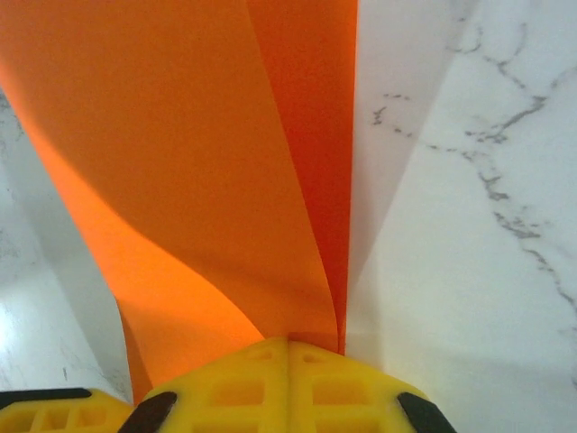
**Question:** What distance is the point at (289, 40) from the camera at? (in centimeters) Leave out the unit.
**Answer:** 6.3

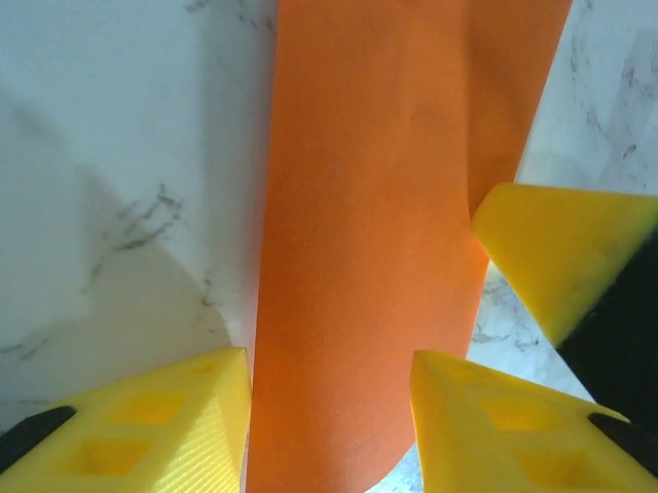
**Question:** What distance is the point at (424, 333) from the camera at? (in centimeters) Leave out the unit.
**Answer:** 13.5

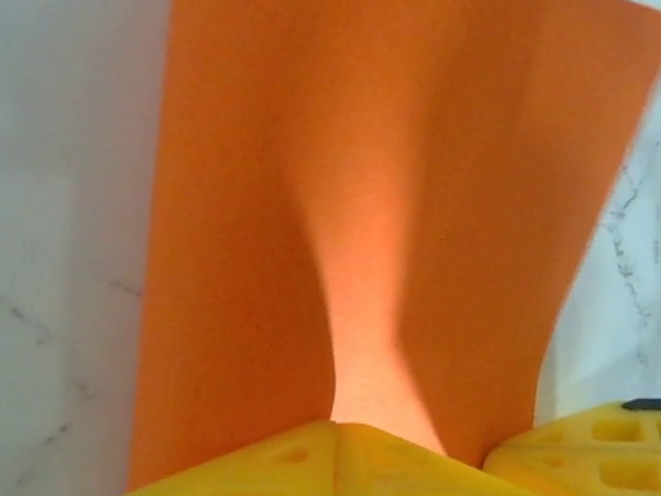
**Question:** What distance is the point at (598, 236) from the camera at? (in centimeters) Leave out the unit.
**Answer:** 14.3

